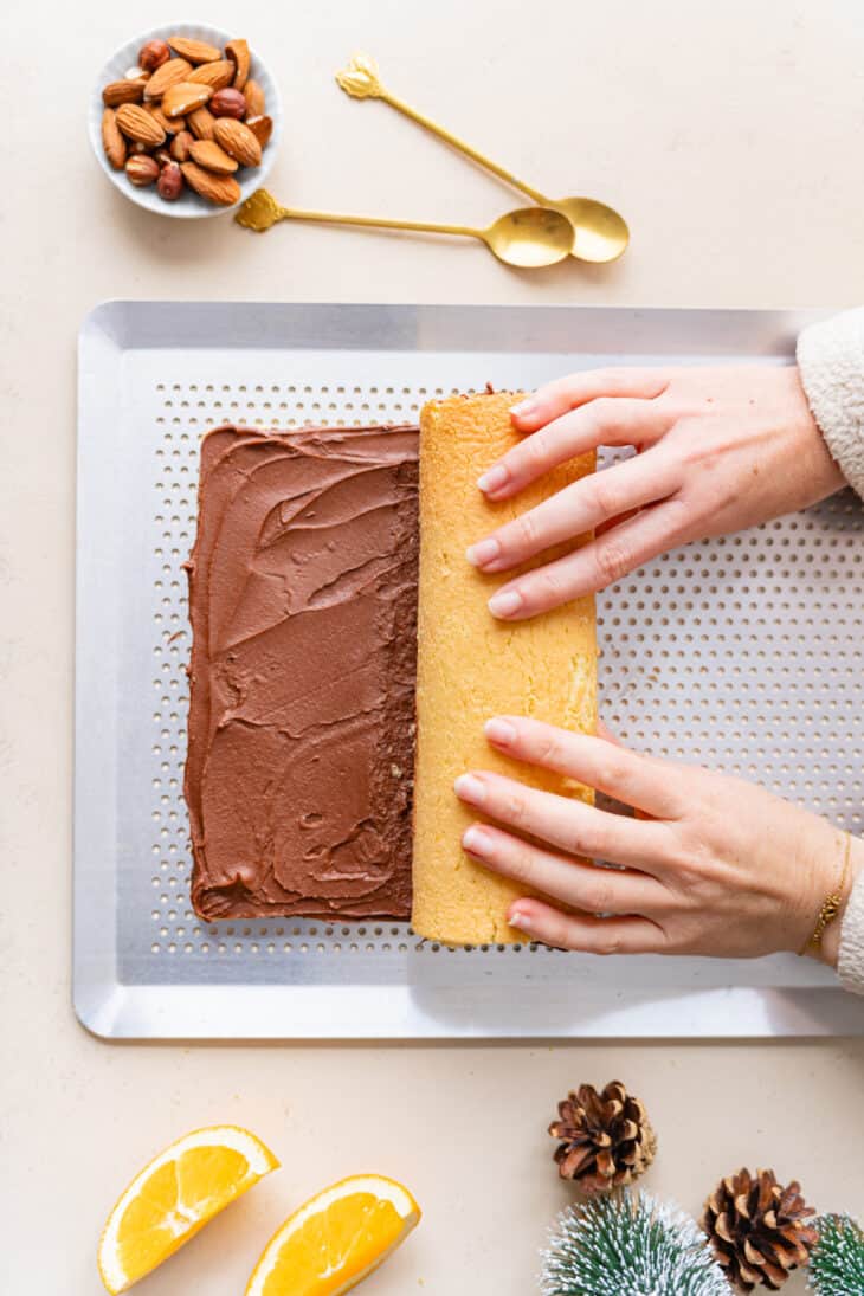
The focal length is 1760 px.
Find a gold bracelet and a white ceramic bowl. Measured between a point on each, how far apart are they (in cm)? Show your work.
Gold bracelet: at (831, 903), depth ≈ 77.9 cm
White ceramic bowl: at (187, 199), depth ≈ 81.4 cm
Difference across the image ≈ 43.2 cm
Depth difference = 81.4 - 77.9 = 3.5 cm
Total distance = √(difference across the image² + depth difference²) = √(43.2² + 3.5²) = 43.3 cm
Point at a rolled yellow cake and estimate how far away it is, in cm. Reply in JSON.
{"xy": [482, 661], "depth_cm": 74.1}
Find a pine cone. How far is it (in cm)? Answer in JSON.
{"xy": [603, 1137], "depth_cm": 80.2}
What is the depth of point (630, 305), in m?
0.840
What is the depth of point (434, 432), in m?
0.749
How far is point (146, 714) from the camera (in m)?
0.820
